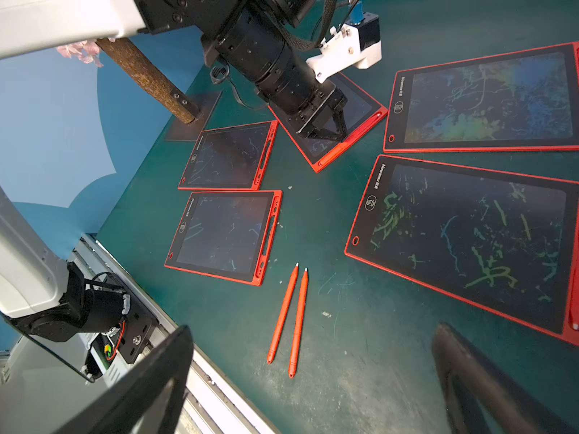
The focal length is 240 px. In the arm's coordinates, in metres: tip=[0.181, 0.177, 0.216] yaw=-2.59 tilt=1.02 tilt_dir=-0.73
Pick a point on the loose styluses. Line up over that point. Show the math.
Loose styluses: at (298, 322)
Going straight down, the gripper lands at: (389, 344)
Error right in the image ≈ -0.108 m
Error up in the image ≈ 0.022 m
Image right, in the arm's axes = (cos(yaw), sin(yaw)) = (cos(-2.59), sin(-2.59)) = (-0.852, -0.524)
Image up, in the arm's axes = (-sin(yaw), cos(yaw)) = (0.524, -0.852)
Move = error right × image right + error up × image up = -0.108 × (-0.852, -0.524) + 0.022 × (0.524, -0.852) = (0.104, 0.038) m
New position = tip + move = (0.181, 0.177) + (0.104, 0.038) = (0.285, 0.215) m
Distance to move = √(0.104² + 0.038²) = 0.111 m
Lined up already (within 0.02 m)? 0.111 ≥ 0.02, so no
